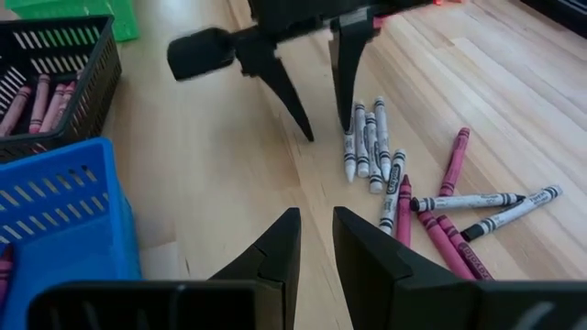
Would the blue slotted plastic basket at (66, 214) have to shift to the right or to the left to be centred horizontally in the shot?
right
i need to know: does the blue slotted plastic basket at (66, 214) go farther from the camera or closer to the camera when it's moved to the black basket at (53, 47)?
farther
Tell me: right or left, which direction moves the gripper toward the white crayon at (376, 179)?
right
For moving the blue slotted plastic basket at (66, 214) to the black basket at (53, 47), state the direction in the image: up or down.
up
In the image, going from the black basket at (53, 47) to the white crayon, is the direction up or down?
down
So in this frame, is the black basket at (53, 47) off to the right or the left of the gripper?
left
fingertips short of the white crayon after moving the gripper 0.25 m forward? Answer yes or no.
no
